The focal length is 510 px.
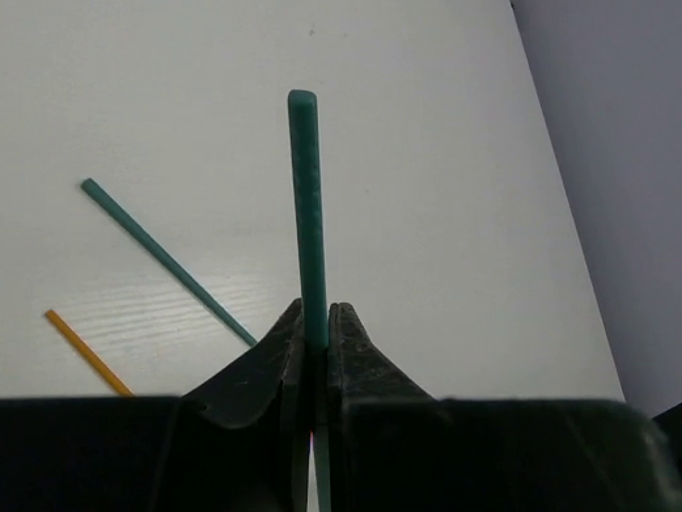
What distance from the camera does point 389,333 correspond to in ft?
1.428

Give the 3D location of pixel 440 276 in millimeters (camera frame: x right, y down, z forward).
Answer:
(97, 20, 500)

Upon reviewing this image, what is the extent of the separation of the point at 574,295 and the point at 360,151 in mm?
389

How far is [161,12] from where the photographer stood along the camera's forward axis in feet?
1.214

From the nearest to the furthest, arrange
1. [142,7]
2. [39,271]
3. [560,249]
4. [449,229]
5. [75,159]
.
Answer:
1. [39,271]
2. [75,159]
3. [142,7]
4. [449,229]
5. [560,249]

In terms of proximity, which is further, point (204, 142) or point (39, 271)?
point (204, 142)

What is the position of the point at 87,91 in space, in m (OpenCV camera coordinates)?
(-0.159, -0.103, 0.318)

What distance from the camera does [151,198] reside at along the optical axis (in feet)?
1.073

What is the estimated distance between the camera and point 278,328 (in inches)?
4.67

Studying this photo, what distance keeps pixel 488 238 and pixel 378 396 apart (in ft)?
1.718

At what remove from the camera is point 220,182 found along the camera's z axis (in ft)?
1.195

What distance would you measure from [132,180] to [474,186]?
0.388m

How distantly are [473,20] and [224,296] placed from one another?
56.2cm

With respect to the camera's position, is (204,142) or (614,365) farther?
(614,365)

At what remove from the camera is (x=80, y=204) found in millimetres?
298

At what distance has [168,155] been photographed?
1.126 ft

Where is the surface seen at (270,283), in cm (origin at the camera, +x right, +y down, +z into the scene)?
(-5.1, 2.0, 37.0)

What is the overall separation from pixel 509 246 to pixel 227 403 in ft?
1.869

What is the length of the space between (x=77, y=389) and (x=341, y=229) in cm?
23.1

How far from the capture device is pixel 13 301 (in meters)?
0.264

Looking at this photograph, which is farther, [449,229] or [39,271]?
[449,229]

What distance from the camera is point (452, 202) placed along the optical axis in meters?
0.547

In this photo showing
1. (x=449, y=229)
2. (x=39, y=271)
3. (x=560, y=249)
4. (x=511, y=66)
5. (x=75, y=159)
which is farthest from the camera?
(x=511, y=66)
